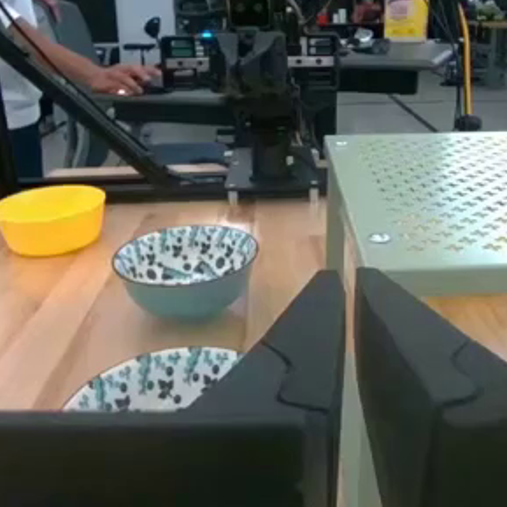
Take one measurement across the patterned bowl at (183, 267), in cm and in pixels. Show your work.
True size: about 10.9 cm
Edges: (116, 272), (249, 272)
Size in the image = 249 - 116 = 133 px
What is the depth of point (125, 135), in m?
0.749
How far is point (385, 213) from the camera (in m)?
0.274
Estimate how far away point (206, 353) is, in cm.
33.6
